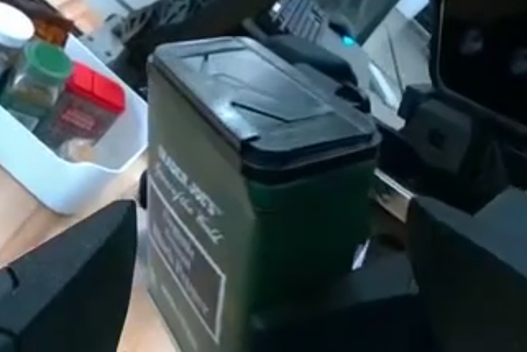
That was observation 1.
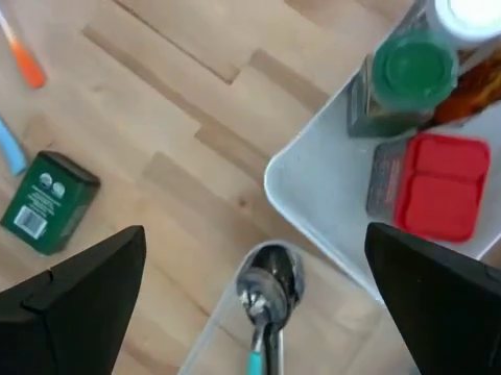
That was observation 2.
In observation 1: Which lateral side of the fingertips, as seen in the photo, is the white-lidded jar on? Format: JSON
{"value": "left"}
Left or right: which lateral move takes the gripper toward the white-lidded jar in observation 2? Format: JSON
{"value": "right"}
